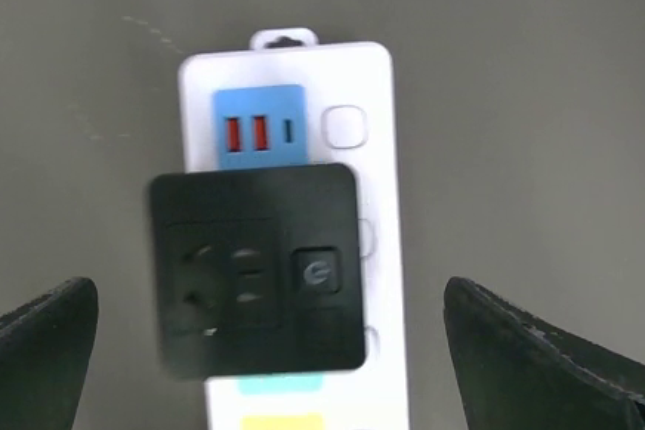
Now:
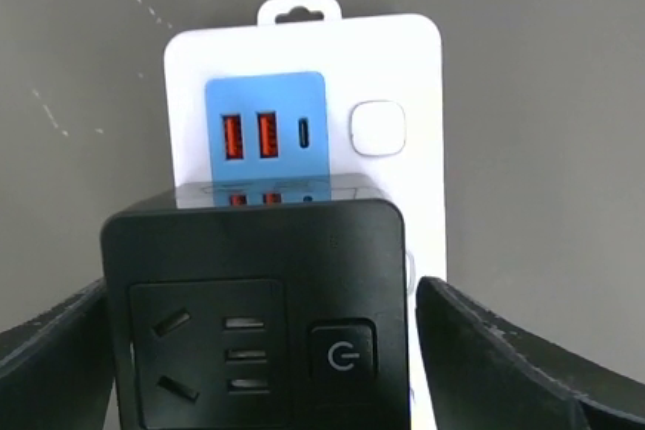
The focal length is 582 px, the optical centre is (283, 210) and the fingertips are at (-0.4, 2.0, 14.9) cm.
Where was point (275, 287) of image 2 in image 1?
[269, 226]
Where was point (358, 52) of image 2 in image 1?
[330, 70]
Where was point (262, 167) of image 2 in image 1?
[256, 158]
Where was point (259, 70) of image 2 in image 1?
[254, 83]
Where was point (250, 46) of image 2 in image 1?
[247, 65]
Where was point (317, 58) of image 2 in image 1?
[298, 74]
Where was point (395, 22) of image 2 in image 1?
[357, 48]
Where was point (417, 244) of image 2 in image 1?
[378, 217]
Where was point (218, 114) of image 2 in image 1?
[222, 117]
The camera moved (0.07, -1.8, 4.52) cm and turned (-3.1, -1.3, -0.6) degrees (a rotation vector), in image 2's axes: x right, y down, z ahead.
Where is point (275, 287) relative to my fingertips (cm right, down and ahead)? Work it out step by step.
Same point in image 1: (269, 226)
Lens distortion: small
Corrected for the turn = (269, 226) rotated by (3.1, 1.3, 0.6) degrees = (282, 194)
Parallax in y = 194 - 287 = -93 px
Pixels from centre = 194 - 210 = -16 px
Depth = (focal length · move down - pixels from centre · move ahead) / parallax = (582 · (-1.8) - (-16) · 4.52) / (-93) = (-1047.6 - (-72.32)) / (-93) = -975.28 / (-93) = 10.5 cm
Right of the camera = (x - centre x) · depth / focal length = (275 - 283) · 10.5 / 582 = -0.1 cm
Down from the camera = (y - centre y) · depth / focal length = (287 - 210) · 10.5 / 582 = 1.4 cm
Offset = (right, down, depth) - fingertips = (-0.1, 1.4, 10.5) - (-0.4, 2.0, 14.9) = (0.3, -0.6, -4.4) cm
Would the fingertips close on that exact spot? no
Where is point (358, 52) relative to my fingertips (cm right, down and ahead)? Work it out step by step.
Same point in image 1: (330, 70)
Lens distortion: small
Corrected for the turn = (330, 70) rotated by (3.1, 1.3, 0.6) degrees = (346, 36)
Parallax in y = 36 - 52 = -16 px
Pixels from centre = 36 - 210 = -174 px
Depth = (focal length · move down - pixels from centre · move ahead) / parallax = (582 · (-1.8) - (-174) · 4.52) / (-16) = (-1047.6 - (-786.48)) / (-16) = -261.12 / (-16) = 16.3 cm
Right of the camera = (x - centre x) · depth / focal length = (358 - 283) · 16.3 / 582 = 2.1 cm
Down from the camera = (y - centre y) · depth / focal length = (52 - 210) · 16.3 / 582 = -4.4 cm
Offset = (right, down, depth) - fingertips = (2.1, -4.4, 16.3) - (-0.4, 2.0, 14.9) = (2.5, -6.4, 1.4) cm
Would the fingertips close on that exact spot? no
